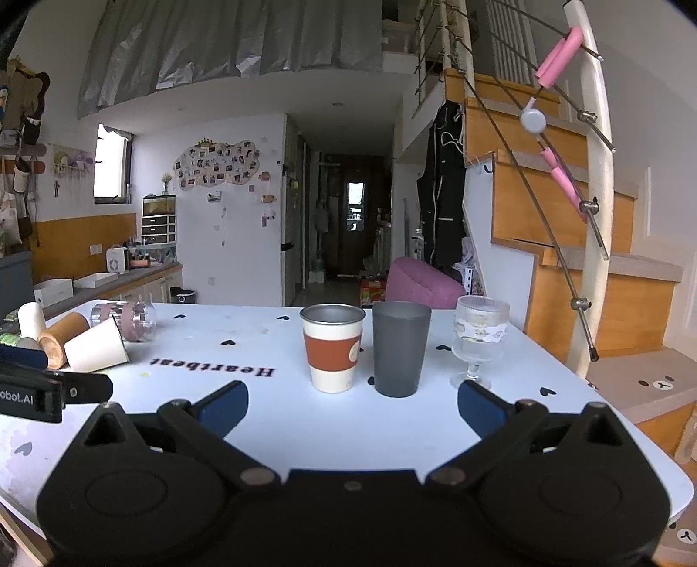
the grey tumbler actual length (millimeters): 127
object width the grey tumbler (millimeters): 64
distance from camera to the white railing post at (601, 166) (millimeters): 399
